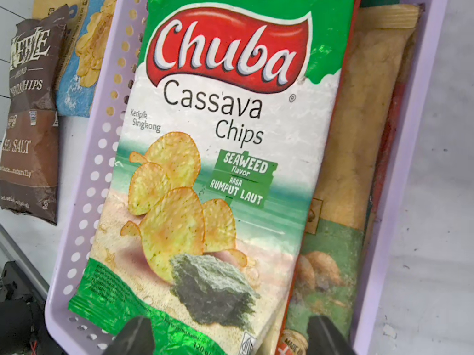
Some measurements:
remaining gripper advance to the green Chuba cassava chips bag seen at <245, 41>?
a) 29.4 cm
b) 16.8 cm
b)
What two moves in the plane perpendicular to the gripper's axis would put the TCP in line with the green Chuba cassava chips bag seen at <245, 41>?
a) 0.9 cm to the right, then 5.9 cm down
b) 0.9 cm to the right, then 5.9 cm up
b)
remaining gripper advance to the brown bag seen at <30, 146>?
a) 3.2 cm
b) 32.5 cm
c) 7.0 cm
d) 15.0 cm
b)
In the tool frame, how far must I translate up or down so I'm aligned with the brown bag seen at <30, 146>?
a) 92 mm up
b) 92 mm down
b)
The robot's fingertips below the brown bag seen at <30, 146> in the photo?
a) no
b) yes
b)
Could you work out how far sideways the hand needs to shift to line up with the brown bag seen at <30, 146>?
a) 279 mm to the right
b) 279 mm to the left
b)
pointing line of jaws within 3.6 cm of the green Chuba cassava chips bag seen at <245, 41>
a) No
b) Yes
a)
